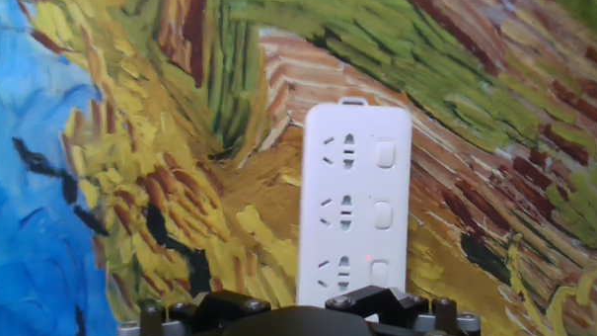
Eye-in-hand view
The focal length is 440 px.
(1) How far does the power strip at column 351, row 201 sit from the spot at pixel column 28, row 85? No need to be exact.
Solution: approximately 24 cm
(2) What is the depth value of the power strip at column 351, row 201? No need to be exact.
Solution: approximately 30 cm
(3) So how far is the spot at pixel column 551, row 257 from the spot at pixel column 524, row 180? No need to be exact.
Solution: approximately 6 cm
(4) Need depth of the spot at pixel column 524, row 180 from the camera. No need to be exact.
Solution: approximately 34 cm
